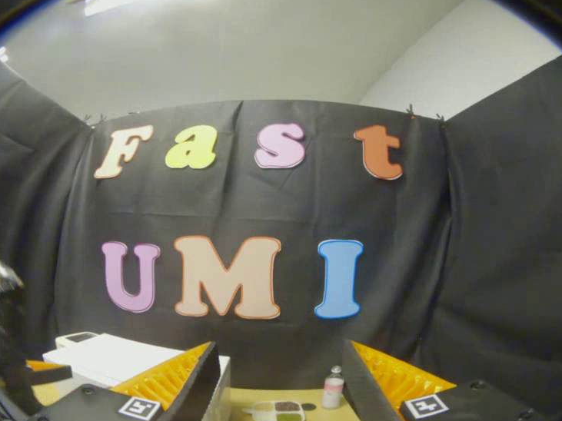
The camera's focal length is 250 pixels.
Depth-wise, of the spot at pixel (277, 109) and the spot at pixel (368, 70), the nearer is the spot at pixel (277, 109).
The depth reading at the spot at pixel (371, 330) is 28.8 in.
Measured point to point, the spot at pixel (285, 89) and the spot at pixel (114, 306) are 92.4 in apart.
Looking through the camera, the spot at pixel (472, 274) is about 24.9 in away.
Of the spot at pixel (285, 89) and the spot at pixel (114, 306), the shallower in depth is the spot at pixel (114, 306).
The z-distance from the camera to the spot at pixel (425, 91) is 46.6 in.
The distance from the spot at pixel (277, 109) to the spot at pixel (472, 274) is 40.8 in.
